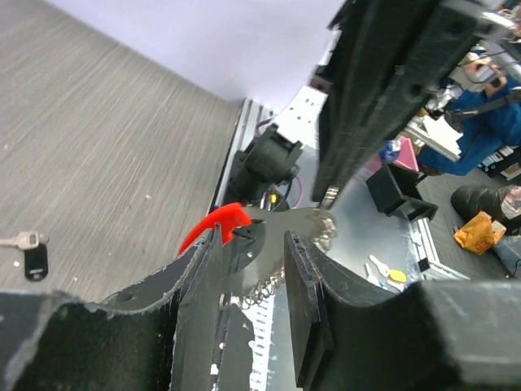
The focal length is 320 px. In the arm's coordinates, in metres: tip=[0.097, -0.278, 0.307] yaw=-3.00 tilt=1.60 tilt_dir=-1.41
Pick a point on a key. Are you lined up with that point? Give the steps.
Key: pixel (28, 239)
Spot straight below the gripper: (128, 373)
Offset right in the picture ≈ -0.148 m
Offset up in the picture ≈ 0.124 m
Picture right, in the arm's axes = (cos(yaw), sin(yaw)) = (cos(-3.00), sin(-3.00)) = (-0.990, -0.141)
Picture up, in the arm's axes = (-sin(yaw), cos(yaw)) = (0.141, -0.990)
Move = offset right × picture right + offset up × picture up = -0.148 × (-0.990, -0.141) + 0.124 × (0.141, -0.990) = (0.164, -0.102) m
Goal = tip + move = (0.097, -0.278) + (0.164, -0.102) = (0.261, -0.380) m
Length of the move = √(0.164² + (-0.102)²) = 0.193 m
Lined up (within 0.02 m)? 0.193 ≥ 0.02, so no
